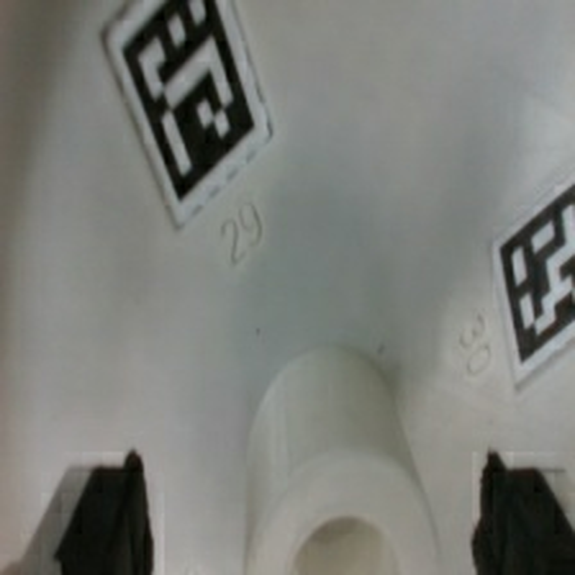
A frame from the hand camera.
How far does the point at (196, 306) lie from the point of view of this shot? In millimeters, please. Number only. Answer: 94
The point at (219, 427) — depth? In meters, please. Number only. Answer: 0.101
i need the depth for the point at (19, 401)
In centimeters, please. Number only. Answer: 9.8
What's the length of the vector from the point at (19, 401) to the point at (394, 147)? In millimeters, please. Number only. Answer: 94
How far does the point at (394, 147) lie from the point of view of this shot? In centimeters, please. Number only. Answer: 8.9
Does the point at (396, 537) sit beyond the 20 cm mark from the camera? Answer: no
